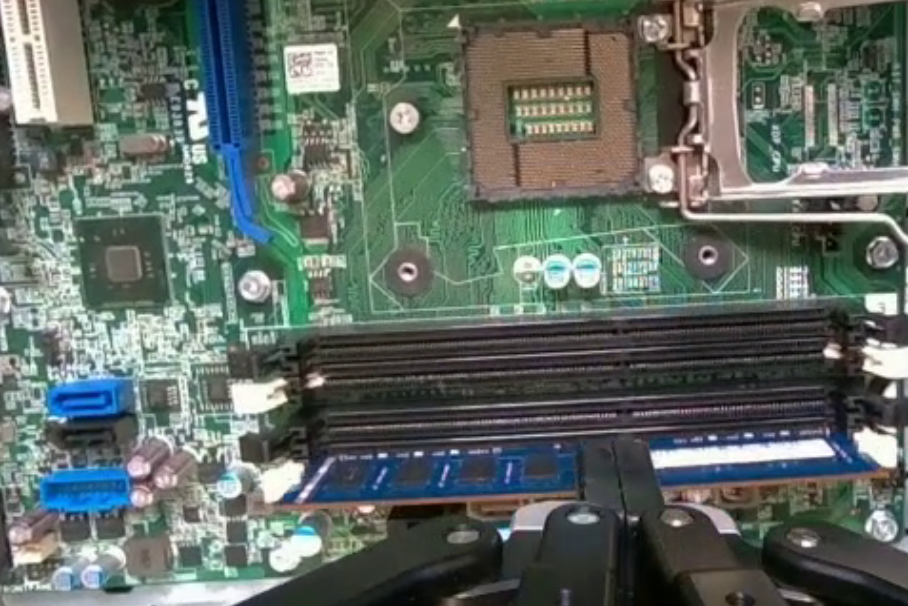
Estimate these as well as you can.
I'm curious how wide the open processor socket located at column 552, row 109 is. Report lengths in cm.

Roughly 4.0 centimeters.

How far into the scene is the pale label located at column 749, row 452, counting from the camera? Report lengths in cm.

The camera is 17.6 centimeters from the pale label located at column 749, row 452.

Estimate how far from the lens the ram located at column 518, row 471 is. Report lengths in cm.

17.5 centimeters.

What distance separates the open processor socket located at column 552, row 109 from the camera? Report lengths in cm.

Its depth is about 18.1 centimeters.

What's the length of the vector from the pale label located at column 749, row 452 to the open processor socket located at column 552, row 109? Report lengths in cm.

It's about 9.3 centimeters.

